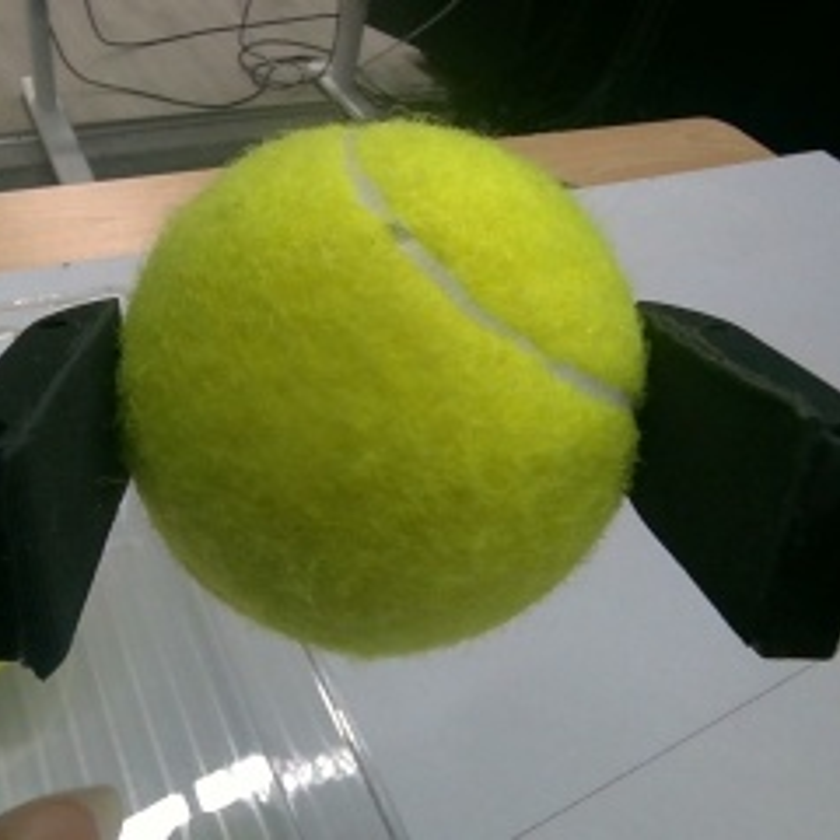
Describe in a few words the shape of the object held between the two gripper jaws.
Round, like a sphere
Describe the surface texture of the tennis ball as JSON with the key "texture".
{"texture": "fuzzy"}
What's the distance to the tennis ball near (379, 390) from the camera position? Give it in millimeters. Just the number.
81
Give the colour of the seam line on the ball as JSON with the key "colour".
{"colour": "light grey"}
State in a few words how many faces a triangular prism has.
Five faces
